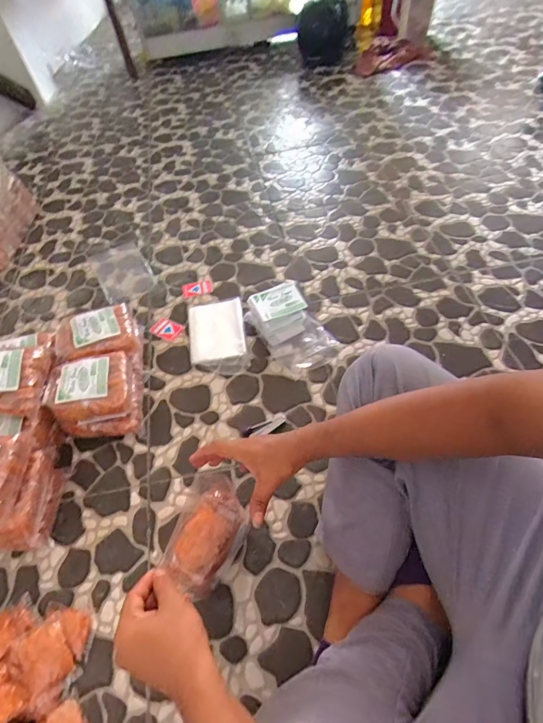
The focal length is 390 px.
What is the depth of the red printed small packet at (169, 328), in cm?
99.4
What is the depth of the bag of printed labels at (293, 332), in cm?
92.0
